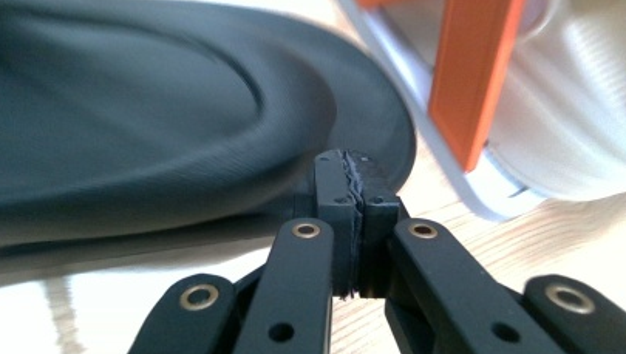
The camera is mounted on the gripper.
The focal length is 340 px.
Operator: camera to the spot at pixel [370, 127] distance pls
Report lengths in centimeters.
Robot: 16.7
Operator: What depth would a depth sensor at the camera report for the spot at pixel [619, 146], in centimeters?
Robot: 13.7
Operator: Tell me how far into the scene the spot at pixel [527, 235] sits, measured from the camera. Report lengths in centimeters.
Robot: 17.8
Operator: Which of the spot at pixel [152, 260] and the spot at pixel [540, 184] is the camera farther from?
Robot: spot at pixel [540, 184]
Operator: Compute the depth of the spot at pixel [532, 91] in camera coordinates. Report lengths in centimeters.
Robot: 14.8
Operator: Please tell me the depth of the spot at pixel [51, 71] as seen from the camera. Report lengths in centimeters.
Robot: 13.0
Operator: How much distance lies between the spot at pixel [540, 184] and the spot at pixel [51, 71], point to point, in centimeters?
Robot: 22.3
